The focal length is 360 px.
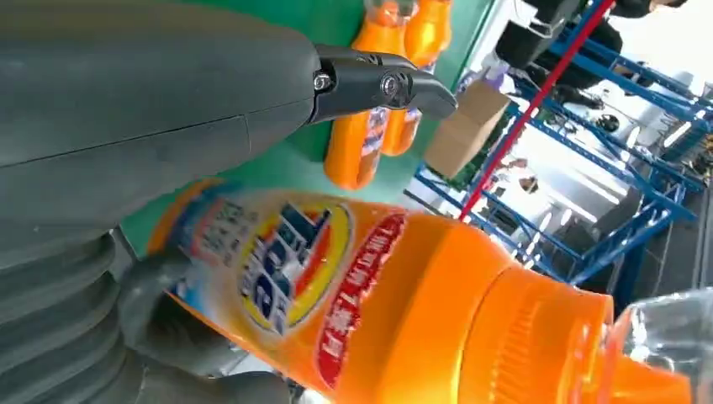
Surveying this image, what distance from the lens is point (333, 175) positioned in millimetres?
604

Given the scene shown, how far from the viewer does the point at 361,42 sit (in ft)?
1.463

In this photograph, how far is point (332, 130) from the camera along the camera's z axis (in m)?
0.562

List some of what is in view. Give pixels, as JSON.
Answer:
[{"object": "labelled bottle", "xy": [378, 312]}]
